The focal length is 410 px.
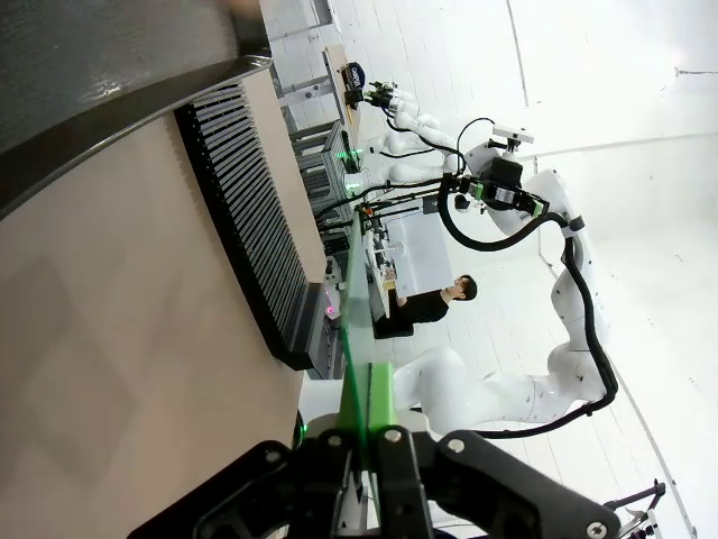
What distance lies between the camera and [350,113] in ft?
7.682

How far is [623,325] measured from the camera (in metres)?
3.447

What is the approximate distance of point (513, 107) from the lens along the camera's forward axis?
3820 millimetres

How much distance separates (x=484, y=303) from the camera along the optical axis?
4425mm

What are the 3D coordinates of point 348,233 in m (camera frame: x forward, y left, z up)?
(2.441, 0.063, 0.257)

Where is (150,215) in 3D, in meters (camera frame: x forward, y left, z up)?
(0.311, 0.175, 0.051)

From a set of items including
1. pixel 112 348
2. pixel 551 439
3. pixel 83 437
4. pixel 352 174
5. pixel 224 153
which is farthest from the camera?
pixel 551 439

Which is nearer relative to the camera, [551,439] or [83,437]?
[83,437]

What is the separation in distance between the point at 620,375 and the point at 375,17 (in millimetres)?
4016

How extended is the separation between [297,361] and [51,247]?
0.371 m

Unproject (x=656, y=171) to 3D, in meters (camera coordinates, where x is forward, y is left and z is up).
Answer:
(4.015, -3.737, 1.308)

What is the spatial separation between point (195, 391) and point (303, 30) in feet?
12.817

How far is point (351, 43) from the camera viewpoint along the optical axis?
3.545 m

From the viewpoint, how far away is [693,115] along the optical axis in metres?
3.510

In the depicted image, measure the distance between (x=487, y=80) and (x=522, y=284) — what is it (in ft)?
7.634

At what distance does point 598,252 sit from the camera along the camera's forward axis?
4485 millimetres

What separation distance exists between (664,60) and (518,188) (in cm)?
472.4

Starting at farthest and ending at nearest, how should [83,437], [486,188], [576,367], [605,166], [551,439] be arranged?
1. [605,166]
2. [551,439]
3. [576,367]
4. [486,188]
5. [83,437]

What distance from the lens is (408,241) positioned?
2.582 meters

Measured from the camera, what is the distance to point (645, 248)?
13.881 feet

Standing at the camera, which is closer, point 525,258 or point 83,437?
point 83,437

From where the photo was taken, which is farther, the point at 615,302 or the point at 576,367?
the point at 615,302

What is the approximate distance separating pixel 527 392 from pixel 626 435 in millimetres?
2642
